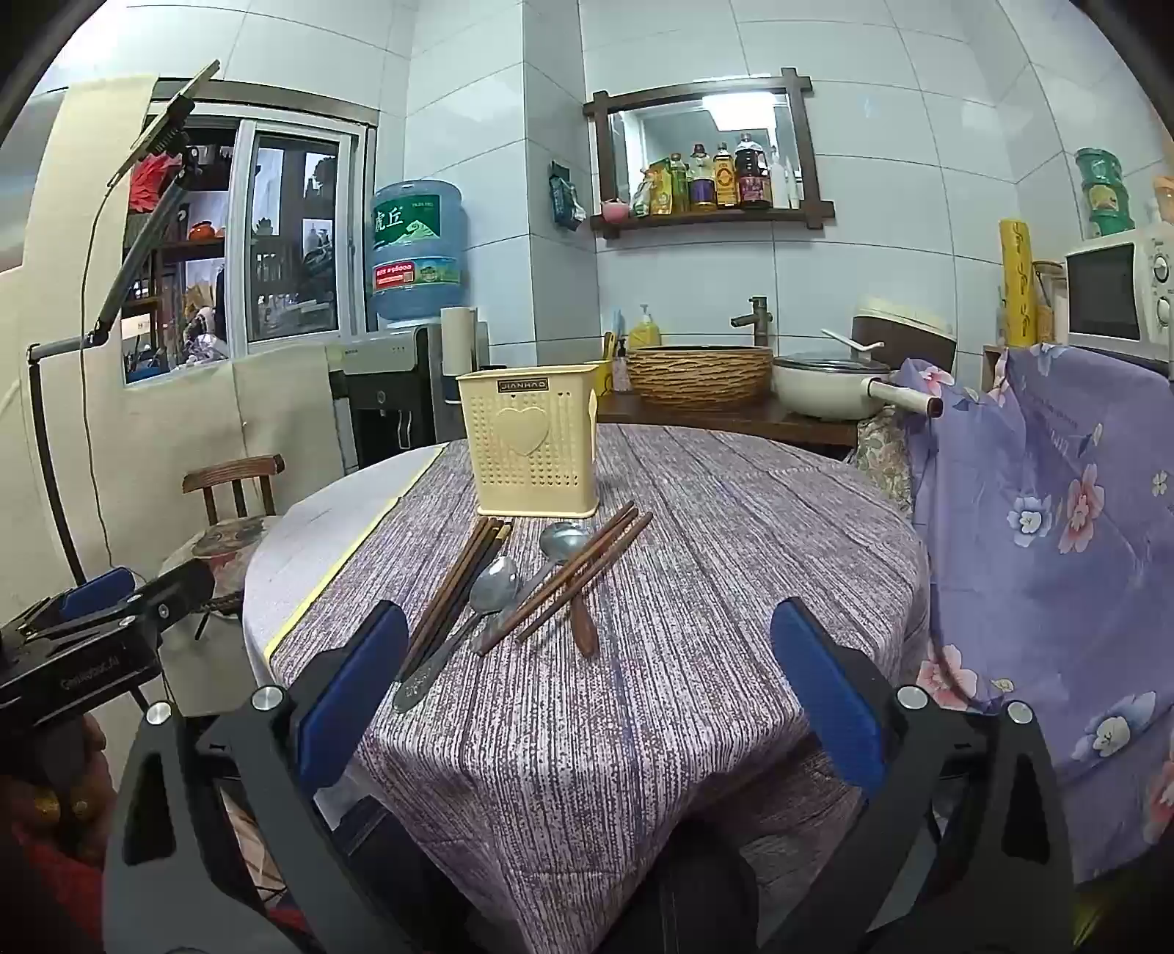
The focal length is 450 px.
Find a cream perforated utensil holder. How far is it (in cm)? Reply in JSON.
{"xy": [527, 419], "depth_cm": 44.5}
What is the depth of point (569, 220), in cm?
113.0
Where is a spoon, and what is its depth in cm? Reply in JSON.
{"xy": [495, 588], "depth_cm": 32.3}
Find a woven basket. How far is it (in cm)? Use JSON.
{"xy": [666, 376], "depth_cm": 99.4}
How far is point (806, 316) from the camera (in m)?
1.167
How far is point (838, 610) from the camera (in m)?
0.275
